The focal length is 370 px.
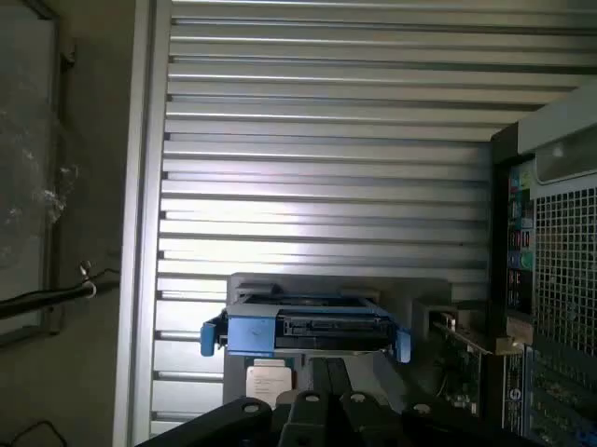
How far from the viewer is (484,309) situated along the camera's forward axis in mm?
352

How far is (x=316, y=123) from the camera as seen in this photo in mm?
365

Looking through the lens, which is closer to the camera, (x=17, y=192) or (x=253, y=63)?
(x=253, y=63)

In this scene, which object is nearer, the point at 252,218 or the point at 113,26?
the point at 252,218

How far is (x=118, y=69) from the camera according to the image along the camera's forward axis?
4.040 feet

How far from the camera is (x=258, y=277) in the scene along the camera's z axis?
35.6cm

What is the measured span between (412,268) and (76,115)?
129.6 centimetres

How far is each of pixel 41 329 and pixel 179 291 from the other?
40.68 inches

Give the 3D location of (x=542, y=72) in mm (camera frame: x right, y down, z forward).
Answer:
(243, -155, 361)

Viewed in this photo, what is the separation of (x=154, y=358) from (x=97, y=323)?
1001 mm

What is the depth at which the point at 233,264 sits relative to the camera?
1.183ft

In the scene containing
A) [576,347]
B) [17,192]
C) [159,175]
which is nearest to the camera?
[576,347]

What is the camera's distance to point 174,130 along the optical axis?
0.37 meters

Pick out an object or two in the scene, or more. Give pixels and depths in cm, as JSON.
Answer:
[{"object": "disk", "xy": [304, 331], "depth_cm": 20.4}]

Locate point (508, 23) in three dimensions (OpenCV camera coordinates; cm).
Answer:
(21.2, -20.6, 36.5)

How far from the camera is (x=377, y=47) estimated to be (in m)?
0.37

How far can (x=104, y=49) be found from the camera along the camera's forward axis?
124.0 centimetres

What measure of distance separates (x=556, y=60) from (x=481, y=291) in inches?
9.54
